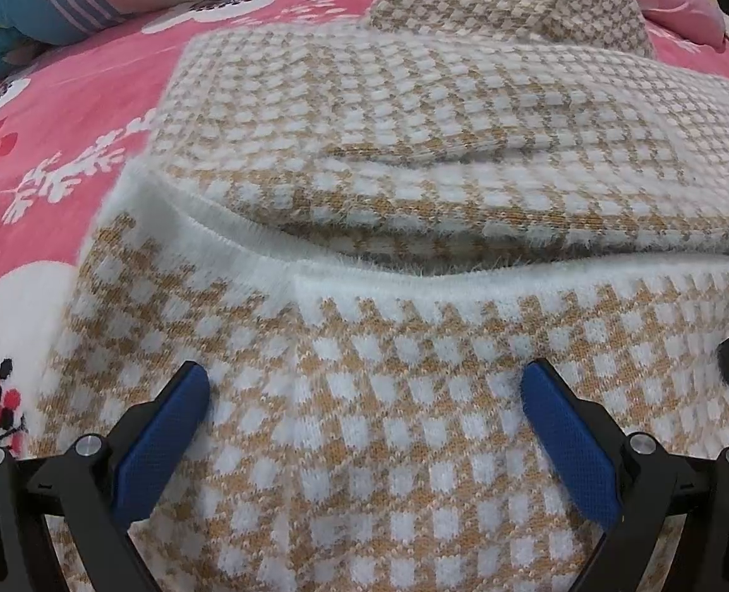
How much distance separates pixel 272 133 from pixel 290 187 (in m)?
0.04

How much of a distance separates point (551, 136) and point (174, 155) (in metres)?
0.15

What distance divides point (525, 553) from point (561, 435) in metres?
0.03

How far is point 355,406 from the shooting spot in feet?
0.32

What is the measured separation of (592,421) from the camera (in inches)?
2.89

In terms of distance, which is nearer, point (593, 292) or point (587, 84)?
point (593, 292)

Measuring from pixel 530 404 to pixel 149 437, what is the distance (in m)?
0.09

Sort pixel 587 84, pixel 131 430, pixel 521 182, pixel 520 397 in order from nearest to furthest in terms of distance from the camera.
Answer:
pixel 131 430 → pixel 520 397 → pixel 521 182 → pixel 587 84

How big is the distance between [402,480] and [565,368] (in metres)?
0.05

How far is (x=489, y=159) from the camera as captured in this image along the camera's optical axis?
5.25 inches

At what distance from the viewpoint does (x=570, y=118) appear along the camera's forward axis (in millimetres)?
137

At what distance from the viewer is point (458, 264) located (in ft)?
0.39

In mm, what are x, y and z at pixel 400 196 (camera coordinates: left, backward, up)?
(-11, -116, 30)

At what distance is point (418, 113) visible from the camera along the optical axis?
0.14 m

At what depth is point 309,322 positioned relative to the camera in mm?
110

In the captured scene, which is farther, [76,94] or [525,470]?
[76,94]

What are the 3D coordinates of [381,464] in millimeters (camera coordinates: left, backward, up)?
(-4, -89, -42)

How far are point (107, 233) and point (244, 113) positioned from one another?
0.08m

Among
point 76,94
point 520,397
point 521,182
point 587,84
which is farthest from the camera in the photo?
point 76,94

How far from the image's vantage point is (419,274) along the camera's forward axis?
11.8cm

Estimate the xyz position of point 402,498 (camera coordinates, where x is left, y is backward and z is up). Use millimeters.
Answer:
(-9, -86, -50)

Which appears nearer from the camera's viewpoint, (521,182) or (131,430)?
(131,430)

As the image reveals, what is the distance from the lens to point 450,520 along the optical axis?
8.2cm
